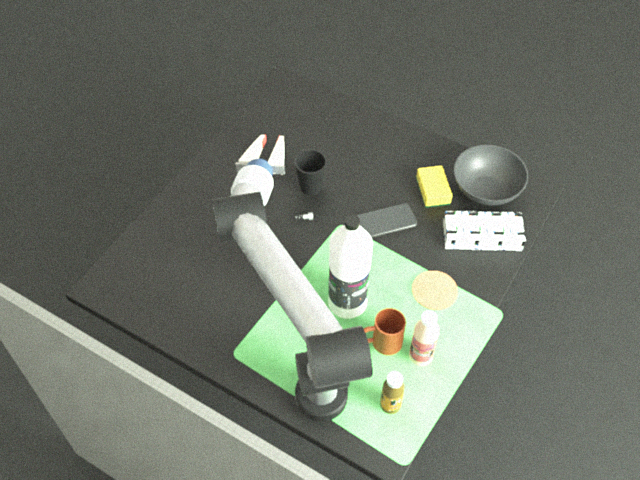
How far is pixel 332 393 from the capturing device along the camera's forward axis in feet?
5.36

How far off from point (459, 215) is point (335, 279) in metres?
0.41

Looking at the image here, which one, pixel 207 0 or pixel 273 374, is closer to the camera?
pixel 273 374

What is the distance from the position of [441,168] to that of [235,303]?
0.62 metres

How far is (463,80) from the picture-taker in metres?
3.16

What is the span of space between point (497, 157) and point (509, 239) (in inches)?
10.22

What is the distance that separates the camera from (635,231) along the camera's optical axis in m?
2.74

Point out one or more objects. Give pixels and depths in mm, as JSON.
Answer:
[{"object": "bottle", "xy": [392, 393], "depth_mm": 1611}, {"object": "sponge", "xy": [433, 186], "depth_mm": 1996}]

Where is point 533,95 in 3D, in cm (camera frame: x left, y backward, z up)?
(-82.5, -311.4, 55.8)

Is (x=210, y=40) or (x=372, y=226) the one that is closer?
(x=372, y=226)

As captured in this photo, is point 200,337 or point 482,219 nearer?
point 200,337

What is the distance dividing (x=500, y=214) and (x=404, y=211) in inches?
9.09

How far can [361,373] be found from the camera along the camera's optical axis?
1.28 metres

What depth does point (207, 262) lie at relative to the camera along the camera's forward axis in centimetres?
190.6

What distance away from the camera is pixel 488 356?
2463mm

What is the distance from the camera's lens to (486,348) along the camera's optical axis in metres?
2.48

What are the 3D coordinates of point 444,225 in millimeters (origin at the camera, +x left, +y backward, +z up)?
(-302, -1955, 35)

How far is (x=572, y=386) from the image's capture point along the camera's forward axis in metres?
2.41
